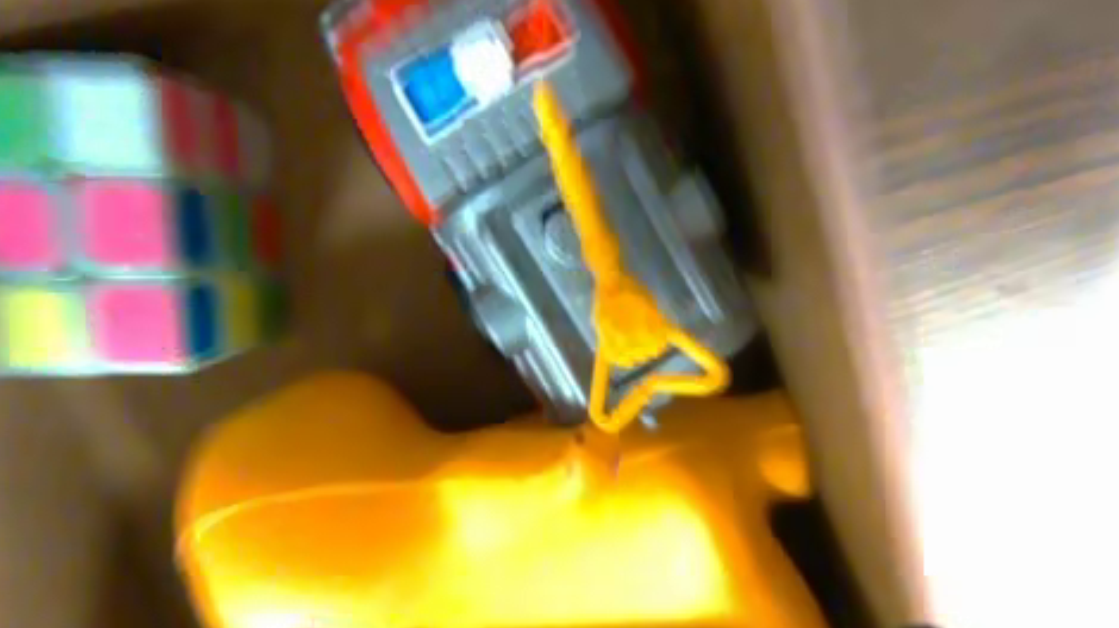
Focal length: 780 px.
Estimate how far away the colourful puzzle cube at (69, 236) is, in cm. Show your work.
Physical size ~ 5.9 cm
Endpoints: (69, 55), (69, 374)
Size in the image = 374 - 55 = 319 px
Depth = focal length * physical size / size in the image = 780 * 5.9 / 319 = 14.4 cm
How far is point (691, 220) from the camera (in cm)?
14.1
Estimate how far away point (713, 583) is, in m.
0.158
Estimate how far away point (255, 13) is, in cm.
19.0
